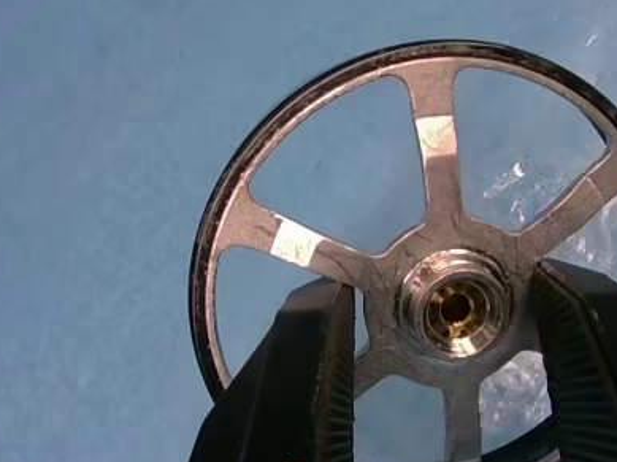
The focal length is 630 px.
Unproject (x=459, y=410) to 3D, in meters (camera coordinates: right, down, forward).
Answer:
(0.024, 0.029, 0.099)

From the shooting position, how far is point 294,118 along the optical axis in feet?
0.30

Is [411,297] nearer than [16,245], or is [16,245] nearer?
[411,297]

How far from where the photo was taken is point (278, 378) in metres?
0.07

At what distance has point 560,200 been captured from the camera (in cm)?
9.6

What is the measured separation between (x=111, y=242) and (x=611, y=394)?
199 millimetres

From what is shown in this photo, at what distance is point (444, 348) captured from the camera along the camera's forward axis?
0.10 metres

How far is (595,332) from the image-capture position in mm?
72

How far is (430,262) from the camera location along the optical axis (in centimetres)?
9.4

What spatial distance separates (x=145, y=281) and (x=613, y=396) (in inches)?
7.36

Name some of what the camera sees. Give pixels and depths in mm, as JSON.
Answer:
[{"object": "rotor", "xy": [422, 145], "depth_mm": 94}]

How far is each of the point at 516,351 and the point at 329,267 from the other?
0.03 meters

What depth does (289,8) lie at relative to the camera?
253mm

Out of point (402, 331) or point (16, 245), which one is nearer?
point (402, 331)

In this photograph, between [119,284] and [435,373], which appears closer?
[435,373]

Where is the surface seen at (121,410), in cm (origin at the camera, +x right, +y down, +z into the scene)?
(-6.1, 5.9, 21.6)

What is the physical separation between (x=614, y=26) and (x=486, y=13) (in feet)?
0.17

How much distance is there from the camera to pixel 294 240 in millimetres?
96
